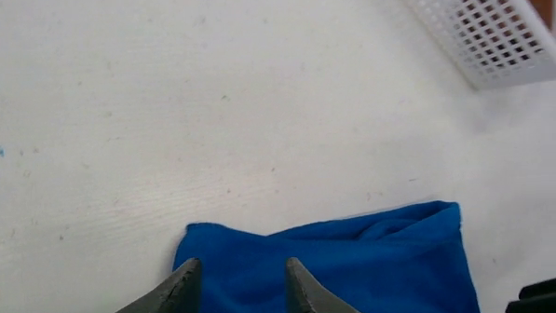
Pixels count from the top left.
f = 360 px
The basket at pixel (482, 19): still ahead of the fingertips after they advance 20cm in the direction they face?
Yes.

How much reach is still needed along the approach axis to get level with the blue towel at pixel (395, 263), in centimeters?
9cm.

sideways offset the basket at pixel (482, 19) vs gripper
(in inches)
Right by 9in.

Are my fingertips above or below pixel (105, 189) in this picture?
Below.

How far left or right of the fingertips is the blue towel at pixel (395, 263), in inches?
Right by 5in.

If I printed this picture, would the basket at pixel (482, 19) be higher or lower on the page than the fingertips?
Higher.

